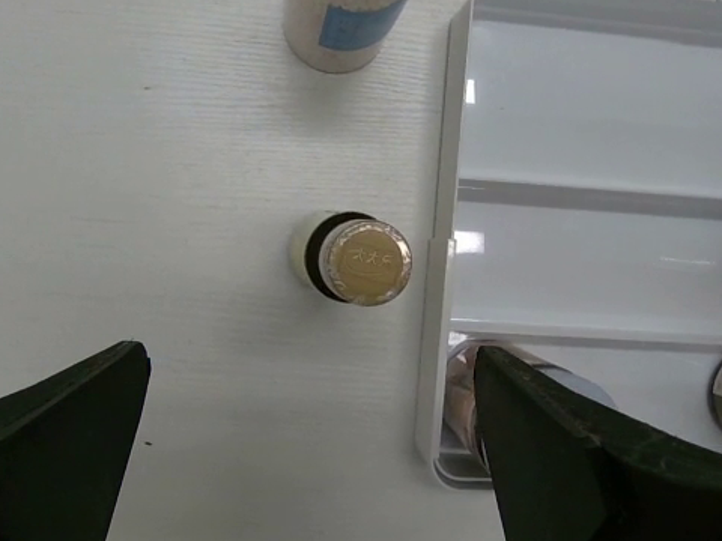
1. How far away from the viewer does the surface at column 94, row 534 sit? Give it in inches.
5 inches
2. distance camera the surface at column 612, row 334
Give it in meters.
0.35 meters
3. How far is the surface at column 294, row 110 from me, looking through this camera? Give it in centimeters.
33 centimeters
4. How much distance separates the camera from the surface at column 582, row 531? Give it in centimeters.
9 centimeters
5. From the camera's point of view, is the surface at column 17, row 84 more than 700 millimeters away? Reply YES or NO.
NO
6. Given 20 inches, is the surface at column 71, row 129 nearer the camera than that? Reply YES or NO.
YES
